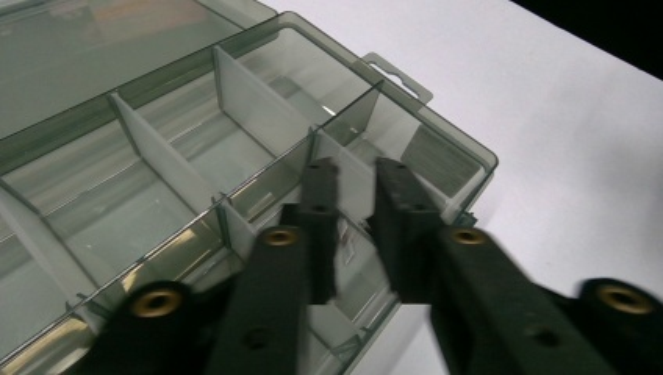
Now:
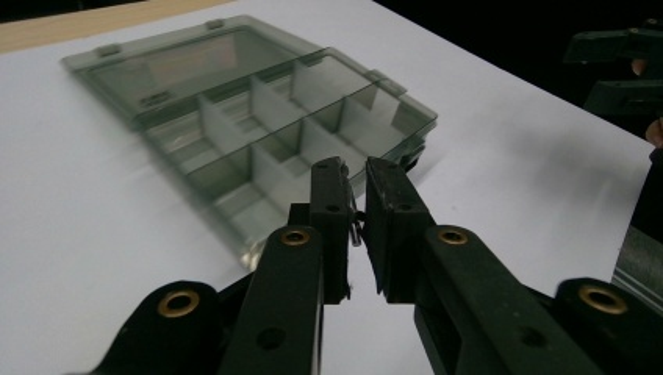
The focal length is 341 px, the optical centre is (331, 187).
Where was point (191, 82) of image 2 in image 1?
[30, 89]
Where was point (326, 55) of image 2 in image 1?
[283, 27]
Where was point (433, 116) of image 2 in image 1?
[492, 161]
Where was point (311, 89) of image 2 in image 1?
[253, 103]
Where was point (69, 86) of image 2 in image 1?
out of view
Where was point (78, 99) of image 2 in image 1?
out of view
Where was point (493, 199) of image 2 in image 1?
hidden
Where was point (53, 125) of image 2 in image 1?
out of view
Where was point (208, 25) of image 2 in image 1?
out of view
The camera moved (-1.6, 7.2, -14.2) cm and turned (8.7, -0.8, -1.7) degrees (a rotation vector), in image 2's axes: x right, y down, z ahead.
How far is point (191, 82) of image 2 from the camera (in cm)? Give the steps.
Same point in image 1: (30, 89)
Lens distortion: small
With the camera's turn undone = (30, 89) rotated by (-8.7, 0.8, 1.7) degrees = (50, 136)
Shift in x = 50 - 191 = -141 px
Pixels from centre = 50 - 331 = -281 px
Depth = (focal length × move right - pixels from centre × move ahead) / shift = (341 × (-1.6) - (-281) × (-14.2)) / (-141) = (-545.6 - 3990.2) / (-141) = -4535.8 / (-141) = 32.2 cm
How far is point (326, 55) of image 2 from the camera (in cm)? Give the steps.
Same point in image 1: (283, 27)
Lens distortion: small
With the camera's turn undone = (283, 27) rotated by (-8.7, 0.8, 1.7) degrees = (294, 85)
Shift in x = 294 - 326 = -32 px
Pixels from centre = 294 - 331 = -37 px
Depth = (focal length × move right - pixels from centre × move ahead) / shift = (341 × (-1.6) - (-37) × (-14.2)) / (-32) = (-545.6 - 525.4) / (-32) = -1071 / (-32) = 33.5 cm
